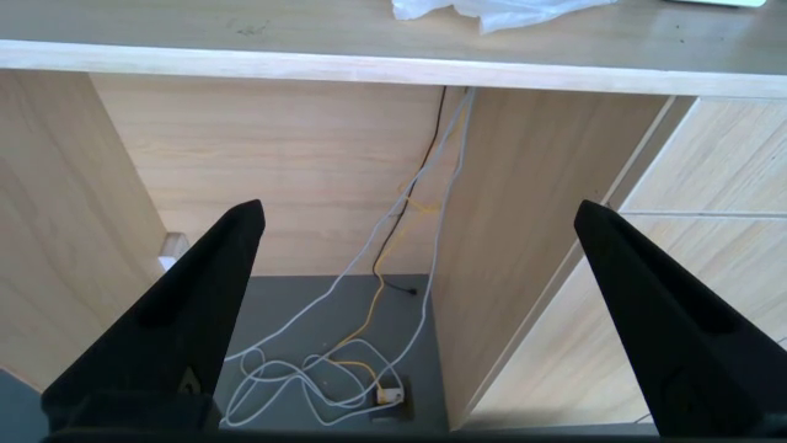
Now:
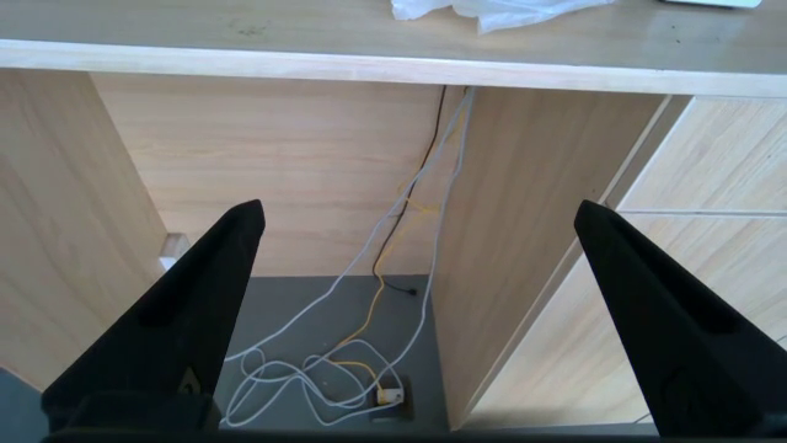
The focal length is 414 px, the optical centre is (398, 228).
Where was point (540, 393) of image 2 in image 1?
[541, 393]
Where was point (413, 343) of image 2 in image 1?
[413, 343]
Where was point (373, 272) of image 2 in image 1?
[373, 272]
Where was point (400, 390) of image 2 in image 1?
[400, 390]
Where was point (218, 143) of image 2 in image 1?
[217, 142]
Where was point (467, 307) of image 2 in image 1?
[468, 307]
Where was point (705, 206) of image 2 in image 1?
[708, 207]
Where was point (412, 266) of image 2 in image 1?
[412, 265]
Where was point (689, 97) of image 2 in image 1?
[693, 98]
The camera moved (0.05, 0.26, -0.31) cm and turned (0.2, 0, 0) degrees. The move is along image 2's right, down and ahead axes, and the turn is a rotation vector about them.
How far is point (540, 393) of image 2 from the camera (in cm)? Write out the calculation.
Match in image 1: (541, 393)
Lens distortion: small
Corrected for the turn = (541, 393) rotated by (-0.2, 0, 0) degrees = (541, 395)
Disparity in y = 395 - 393 = 2 px, too small to triangulate
Depth: about 79.2 cm
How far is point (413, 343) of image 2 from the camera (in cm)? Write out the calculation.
Match in image 1: (413, 343)
Lens distortion: small
Corrected for the turn = (413, 343) rotated by (-0.2, 0, 0) degrees = (413, 345)
Disparity in y = 345 - 343 = 2 px, too small to triangulate
Depth: about 118.1 cm
